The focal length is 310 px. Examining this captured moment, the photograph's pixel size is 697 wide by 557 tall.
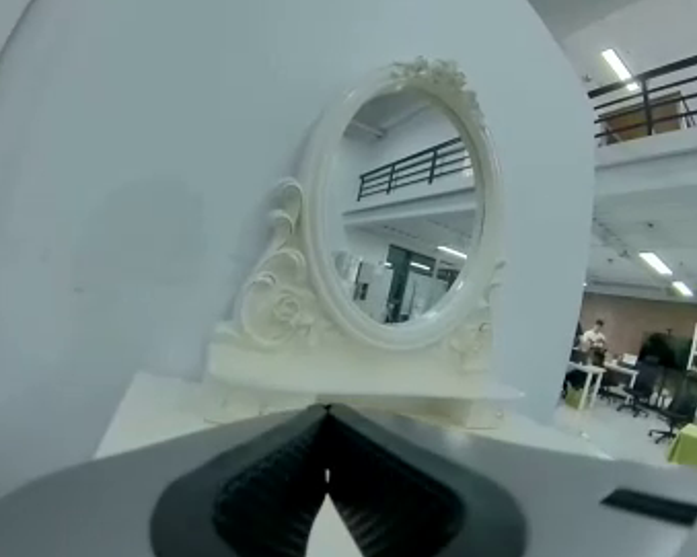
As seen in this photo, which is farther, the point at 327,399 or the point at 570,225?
the point at 570,225

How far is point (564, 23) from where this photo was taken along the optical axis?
10.546ft

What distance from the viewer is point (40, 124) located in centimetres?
38.3

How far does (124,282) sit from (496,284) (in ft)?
2.81

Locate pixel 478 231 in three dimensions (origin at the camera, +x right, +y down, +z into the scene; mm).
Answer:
(346, -122, 794)

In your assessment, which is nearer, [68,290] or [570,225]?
[68,290]

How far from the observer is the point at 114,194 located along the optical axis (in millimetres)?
465

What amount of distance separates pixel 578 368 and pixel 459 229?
551.7 centimetres

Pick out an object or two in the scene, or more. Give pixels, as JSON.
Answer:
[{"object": "ornate oval mirror", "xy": [399, 208]}]

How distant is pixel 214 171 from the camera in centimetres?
53.4

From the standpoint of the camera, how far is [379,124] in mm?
663

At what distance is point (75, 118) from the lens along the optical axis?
16.23 inches

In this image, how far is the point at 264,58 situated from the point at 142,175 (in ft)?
1.15

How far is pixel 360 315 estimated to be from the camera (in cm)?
63.6

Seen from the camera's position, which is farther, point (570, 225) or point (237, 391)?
point (570, 225)

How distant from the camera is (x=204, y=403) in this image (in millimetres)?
433

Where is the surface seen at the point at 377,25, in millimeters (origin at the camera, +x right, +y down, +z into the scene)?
(84, -625, 630)

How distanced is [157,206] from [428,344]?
0.65 metres
